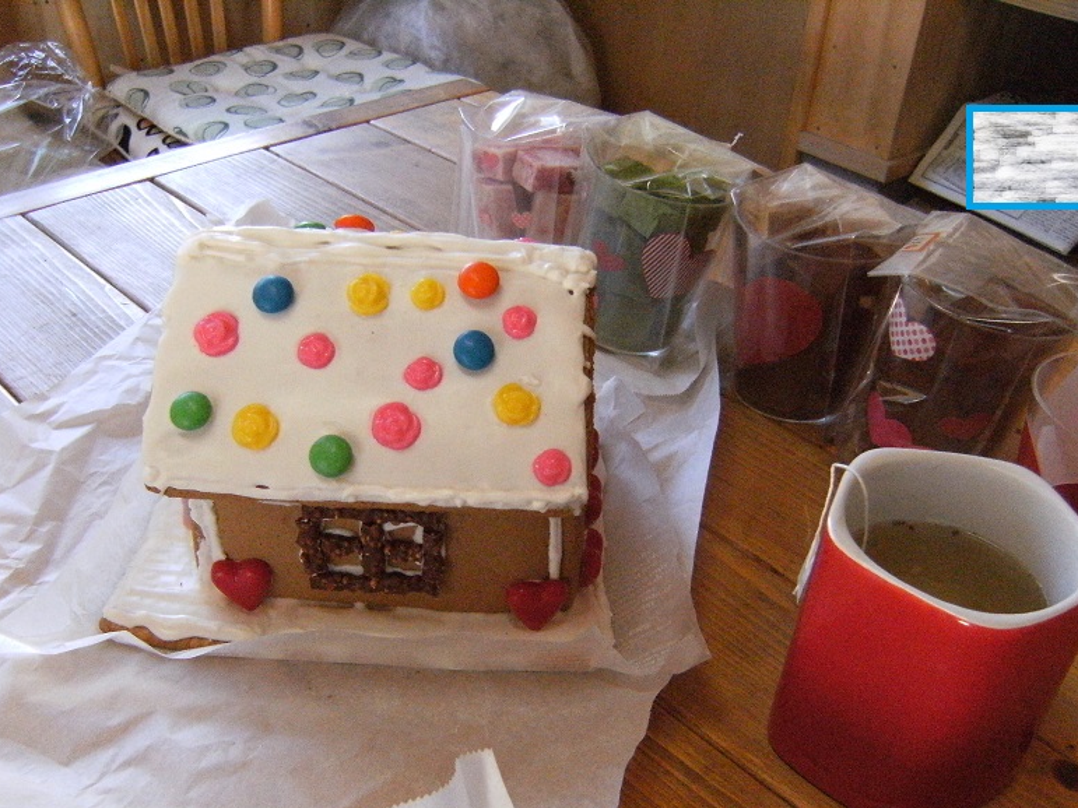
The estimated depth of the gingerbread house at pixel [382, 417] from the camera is 51.9 cm.
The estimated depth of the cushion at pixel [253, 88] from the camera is 132.5 cm.
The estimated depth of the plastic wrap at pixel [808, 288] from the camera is 63.1 cm.
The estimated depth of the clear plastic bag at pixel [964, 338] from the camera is 57.6 cm.
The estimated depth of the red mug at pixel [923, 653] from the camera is 45.1 cm.
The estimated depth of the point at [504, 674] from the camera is 55.7 cm.
